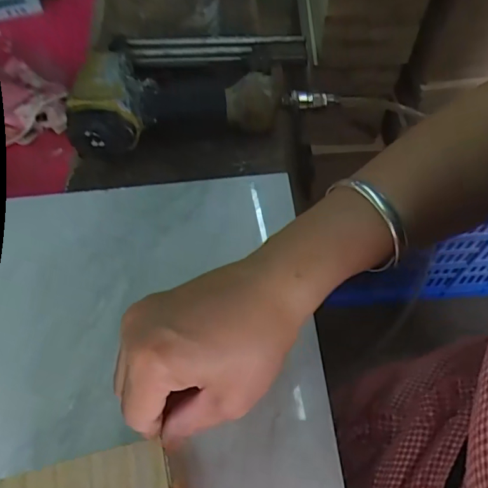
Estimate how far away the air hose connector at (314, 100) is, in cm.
45.5
